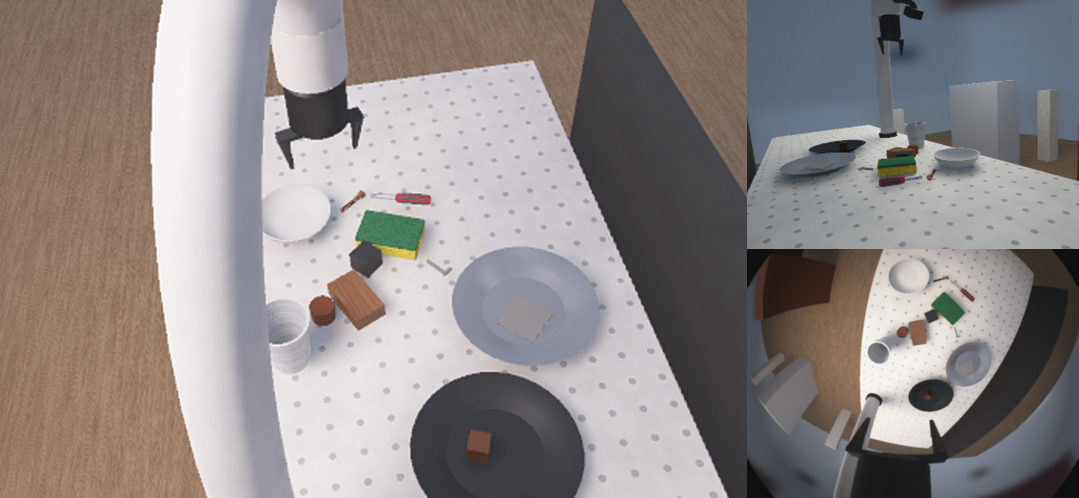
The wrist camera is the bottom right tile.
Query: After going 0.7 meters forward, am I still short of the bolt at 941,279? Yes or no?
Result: no
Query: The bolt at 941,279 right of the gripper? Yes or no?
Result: yes
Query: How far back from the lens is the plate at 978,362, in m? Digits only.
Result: 0.429
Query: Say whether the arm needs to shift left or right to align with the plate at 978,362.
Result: right
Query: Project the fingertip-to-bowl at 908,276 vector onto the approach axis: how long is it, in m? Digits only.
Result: 0.317
